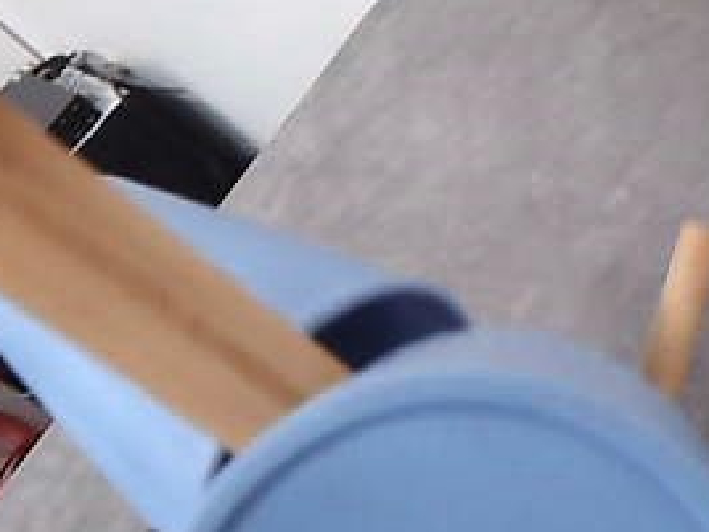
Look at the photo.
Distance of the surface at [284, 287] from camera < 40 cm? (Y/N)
Y
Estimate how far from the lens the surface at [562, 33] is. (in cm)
72.8 cm
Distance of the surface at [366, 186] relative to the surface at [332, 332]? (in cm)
52.7 cm
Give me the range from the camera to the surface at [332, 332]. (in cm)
26.4 cm
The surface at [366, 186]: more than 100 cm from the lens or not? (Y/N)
N
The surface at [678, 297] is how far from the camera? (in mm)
254 mm
